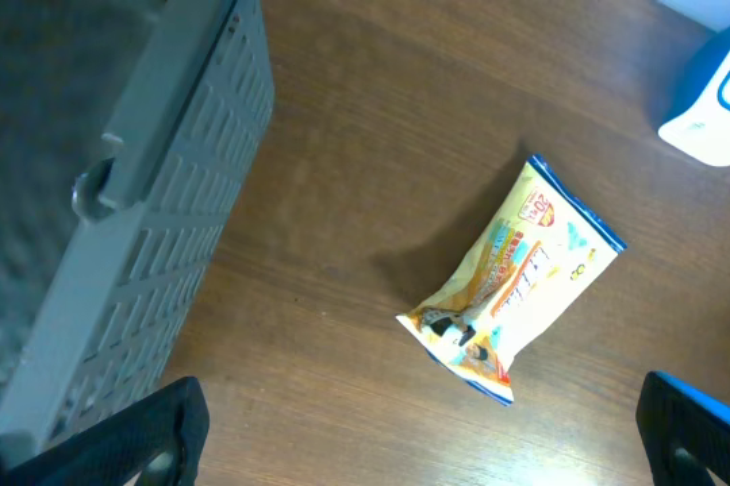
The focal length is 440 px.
**Question:** In the approach direction, what's the distance between the fingertips and the yellow snack packet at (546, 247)?
**Answer:** About 300 millimetres.

**Question:** Determine whether the yellow snack packet is positioned to the right of the gripper in the frame. Write 1 for yes and 0 for no.
**Answer:** 1

